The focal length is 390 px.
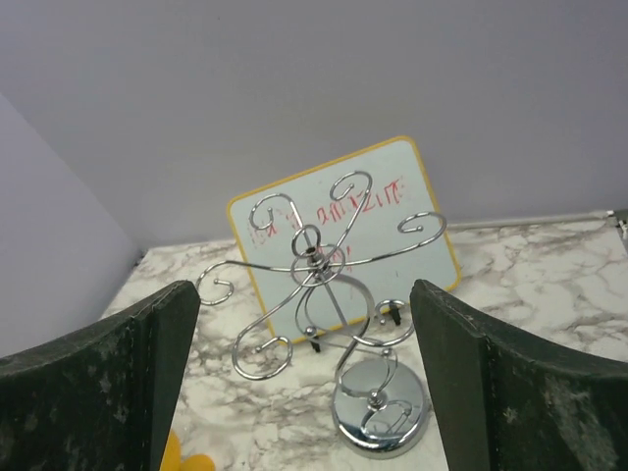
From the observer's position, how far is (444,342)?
10.8 cm

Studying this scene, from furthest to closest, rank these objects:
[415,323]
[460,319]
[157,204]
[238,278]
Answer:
1. [157,204]
2. [238,278]
3. [415,323]
4. [460,319]

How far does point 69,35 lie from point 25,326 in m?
0.605

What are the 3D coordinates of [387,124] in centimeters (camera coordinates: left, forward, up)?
(-12.7, 69.8, 20.7)

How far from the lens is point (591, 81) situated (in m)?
0.578

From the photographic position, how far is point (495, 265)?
70.9 cm

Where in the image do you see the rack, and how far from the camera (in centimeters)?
[329, 294], 67.7 centimeters

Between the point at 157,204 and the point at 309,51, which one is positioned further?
the point at 157,204

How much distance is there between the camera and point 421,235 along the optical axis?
666 mm

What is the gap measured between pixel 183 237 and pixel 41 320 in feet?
1.231

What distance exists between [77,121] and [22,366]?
945mm

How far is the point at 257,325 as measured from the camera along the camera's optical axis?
775mm

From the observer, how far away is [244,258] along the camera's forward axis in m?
0.686

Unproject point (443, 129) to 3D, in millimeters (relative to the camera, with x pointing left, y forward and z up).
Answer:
(-224, 683, 195)

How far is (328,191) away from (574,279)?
0.441 metres

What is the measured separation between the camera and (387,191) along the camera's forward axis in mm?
665

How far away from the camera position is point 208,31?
2.092ft

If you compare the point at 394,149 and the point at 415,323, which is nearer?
the point at 415,323
